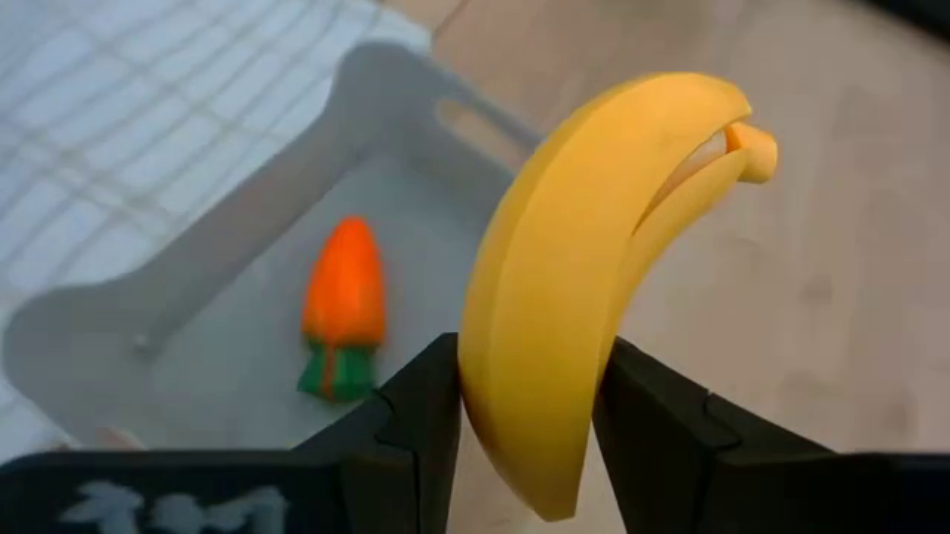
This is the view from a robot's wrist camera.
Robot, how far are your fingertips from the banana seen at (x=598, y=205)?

42mm.

